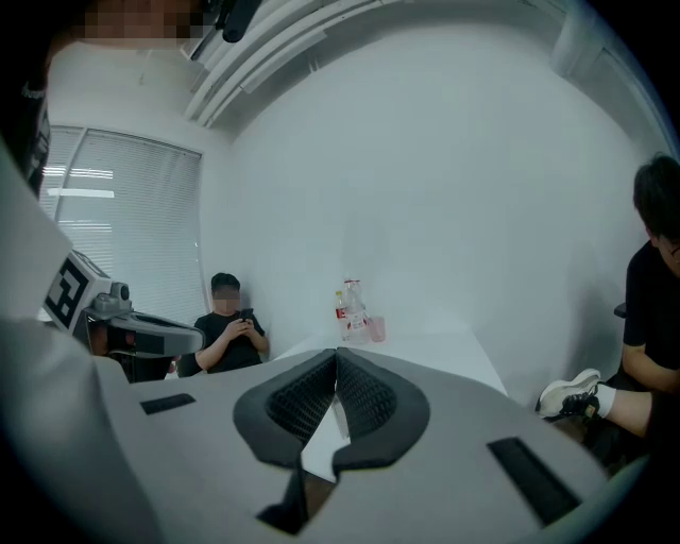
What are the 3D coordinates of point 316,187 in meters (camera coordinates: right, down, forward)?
(-0.124, -0.442, 0.793)

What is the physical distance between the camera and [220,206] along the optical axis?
115.0cm

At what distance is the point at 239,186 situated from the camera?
3.708 feet

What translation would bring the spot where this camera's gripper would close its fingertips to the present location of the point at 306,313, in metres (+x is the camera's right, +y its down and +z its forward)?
(-0.182, 0.196, 0.789)

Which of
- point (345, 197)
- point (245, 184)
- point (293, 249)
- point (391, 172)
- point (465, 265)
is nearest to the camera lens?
point (465, 265)

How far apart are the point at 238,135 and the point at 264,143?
23.29 inches

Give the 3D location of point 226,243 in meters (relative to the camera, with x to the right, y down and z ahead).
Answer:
(-0.946, -0.226, 1.181)

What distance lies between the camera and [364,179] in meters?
0.67

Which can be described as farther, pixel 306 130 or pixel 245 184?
pixel 245 184

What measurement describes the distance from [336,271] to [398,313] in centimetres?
35.2

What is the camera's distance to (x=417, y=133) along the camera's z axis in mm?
538

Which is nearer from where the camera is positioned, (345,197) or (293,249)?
(345,197)

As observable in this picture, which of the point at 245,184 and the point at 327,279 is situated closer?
the point at 327,279

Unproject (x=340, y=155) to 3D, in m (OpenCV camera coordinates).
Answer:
(0.006, -0.584, 0.713)

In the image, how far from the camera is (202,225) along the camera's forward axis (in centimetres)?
103.3

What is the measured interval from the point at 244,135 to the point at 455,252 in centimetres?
186.8

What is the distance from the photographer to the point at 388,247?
659 millimetres

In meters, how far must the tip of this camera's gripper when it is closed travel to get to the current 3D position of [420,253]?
0.61

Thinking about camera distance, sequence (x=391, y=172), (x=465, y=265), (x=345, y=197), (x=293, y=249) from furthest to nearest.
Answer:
(x=293, y=249) > (x=345, y=197) > (x=391, y=172) > (x=465, y=265)

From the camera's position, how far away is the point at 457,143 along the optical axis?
18.54 inches

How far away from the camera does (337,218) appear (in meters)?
0.75

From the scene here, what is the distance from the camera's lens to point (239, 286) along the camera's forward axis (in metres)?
1.06

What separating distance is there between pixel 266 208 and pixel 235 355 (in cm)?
95.0

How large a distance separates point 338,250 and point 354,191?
0.29m

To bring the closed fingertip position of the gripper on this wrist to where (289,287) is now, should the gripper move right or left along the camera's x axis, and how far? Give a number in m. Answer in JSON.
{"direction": "left", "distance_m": 0.293}

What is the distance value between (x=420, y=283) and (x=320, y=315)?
0.53 meters

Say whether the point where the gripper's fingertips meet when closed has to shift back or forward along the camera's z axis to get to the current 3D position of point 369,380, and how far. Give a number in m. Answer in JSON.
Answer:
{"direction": "back", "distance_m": 0.032}
